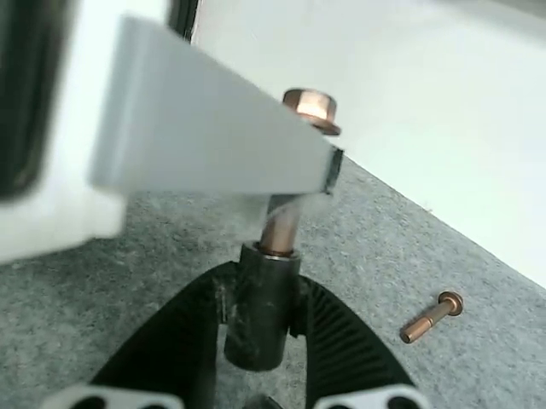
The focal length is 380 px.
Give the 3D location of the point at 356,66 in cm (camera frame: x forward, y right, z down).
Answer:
(49.7, 9.3, -17.9)

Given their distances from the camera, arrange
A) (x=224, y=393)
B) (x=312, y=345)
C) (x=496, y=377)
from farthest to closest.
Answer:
(x=496, y=377), (x=224, y=393), (x=312, y=345)

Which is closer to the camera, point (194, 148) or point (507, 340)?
point (194, 148)

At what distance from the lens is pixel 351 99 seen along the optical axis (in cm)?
51.1

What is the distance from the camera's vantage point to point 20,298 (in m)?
0.20

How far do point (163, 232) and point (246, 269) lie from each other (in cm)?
18.5

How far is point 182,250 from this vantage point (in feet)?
0.89

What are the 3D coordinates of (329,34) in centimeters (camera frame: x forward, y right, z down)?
(51.4, 6.1, -22.7)

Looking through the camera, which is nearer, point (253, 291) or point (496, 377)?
point (253, 291)

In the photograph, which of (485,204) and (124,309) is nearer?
(124,309)

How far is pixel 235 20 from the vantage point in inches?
24.95

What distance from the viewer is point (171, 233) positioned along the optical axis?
0.28 metres

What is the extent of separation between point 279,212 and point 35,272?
0.592ft

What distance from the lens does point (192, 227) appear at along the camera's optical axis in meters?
0.29

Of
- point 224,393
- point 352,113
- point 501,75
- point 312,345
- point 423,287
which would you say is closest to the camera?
point 312,345

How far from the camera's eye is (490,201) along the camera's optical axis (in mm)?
419

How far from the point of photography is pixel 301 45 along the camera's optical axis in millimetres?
550

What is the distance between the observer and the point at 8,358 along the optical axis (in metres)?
0.18

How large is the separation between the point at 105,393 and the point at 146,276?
18.3 cm

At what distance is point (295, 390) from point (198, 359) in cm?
15.0

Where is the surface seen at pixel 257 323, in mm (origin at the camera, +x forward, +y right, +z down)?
(109, -8, 33)

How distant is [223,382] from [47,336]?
0.298 feet

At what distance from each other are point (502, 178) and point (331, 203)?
0.18 meters
